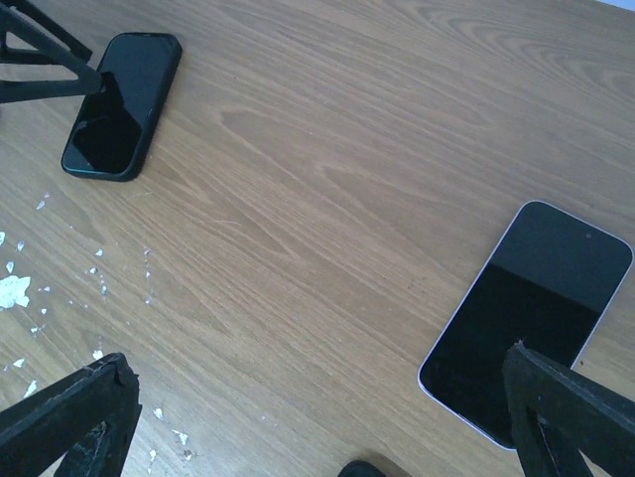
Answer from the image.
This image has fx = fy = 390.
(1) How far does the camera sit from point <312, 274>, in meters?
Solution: 0.279 meters
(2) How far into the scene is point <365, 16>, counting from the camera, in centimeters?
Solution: 34.0 centimeters
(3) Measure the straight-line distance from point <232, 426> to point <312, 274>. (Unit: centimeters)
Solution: 11.5 centimeters
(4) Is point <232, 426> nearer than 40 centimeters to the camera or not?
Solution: yes
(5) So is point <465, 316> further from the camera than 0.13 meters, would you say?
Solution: yes
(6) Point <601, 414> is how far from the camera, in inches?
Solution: 2.5 inches
